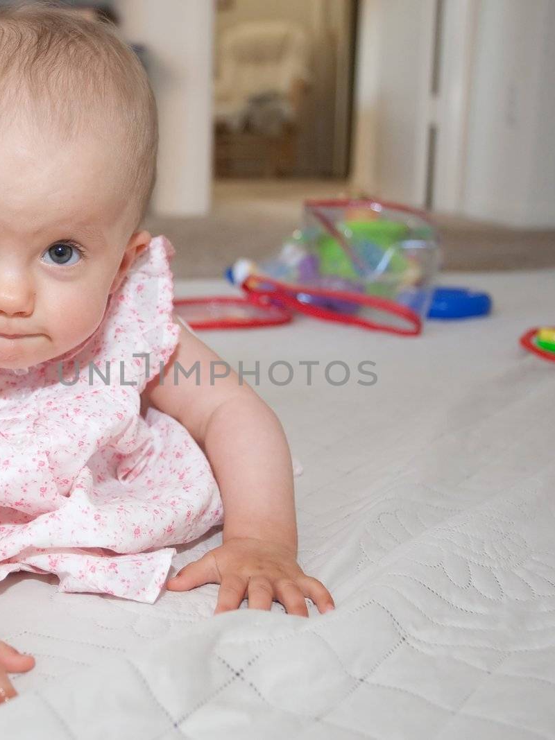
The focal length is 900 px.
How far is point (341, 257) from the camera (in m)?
1.554
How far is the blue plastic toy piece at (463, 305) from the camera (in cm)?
145.9
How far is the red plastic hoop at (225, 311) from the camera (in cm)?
139.9
